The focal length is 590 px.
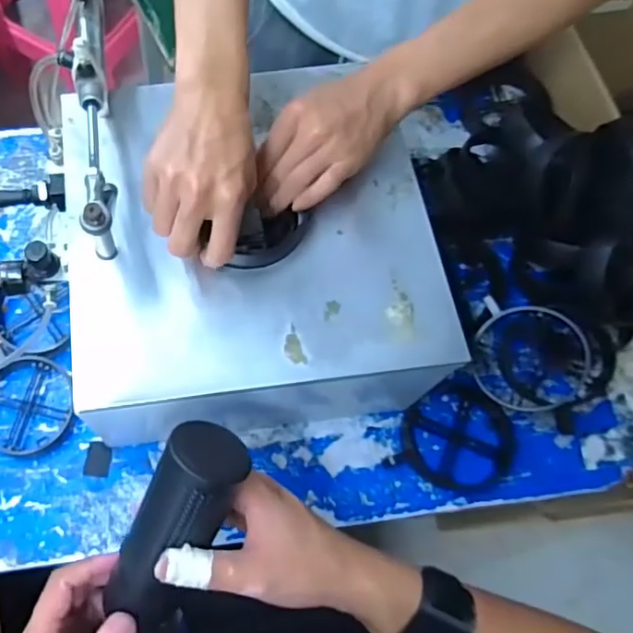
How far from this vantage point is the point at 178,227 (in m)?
0.411

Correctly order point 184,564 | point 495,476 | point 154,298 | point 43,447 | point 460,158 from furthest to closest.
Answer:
point 460,158, point 495,476, point 43,447, point 154,298, point 184,564

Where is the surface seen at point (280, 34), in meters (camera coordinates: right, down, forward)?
(-0.053, -0.346, 0.740)

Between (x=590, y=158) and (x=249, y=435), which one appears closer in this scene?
(x=249, y=435)

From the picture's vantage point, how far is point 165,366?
439mm

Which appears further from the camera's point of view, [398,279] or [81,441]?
[81,441]

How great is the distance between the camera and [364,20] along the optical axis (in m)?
0.686

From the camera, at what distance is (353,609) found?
385mm

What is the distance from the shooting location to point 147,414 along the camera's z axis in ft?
1.867

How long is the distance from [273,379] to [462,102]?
0.507 metres

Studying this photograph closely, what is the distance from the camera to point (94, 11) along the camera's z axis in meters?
0.489

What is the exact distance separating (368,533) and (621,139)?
1.009m

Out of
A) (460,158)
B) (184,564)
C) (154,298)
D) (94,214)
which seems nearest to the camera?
(184,564)

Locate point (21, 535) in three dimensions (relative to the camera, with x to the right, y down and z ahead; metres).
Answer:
(-0.280, 0.207, 0.508)

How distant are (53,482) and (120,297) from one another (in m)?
0.217

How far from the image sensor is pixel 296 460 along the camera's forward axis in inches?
22.90

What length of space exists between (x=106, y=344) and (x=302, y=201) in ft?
0.626

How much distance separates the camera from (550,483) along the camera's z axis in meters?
0.625

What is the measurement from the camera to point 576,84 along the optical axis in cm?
74.9

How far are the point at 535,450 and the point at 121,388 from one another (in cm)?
41.8

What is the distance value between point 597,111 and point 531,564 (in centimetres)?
103.5

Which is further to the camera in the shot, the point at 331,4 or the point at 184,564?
the point at 331,4

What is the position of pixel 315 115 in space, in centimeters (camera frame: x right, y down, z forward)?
(-0.7, -15.5, 47.1)
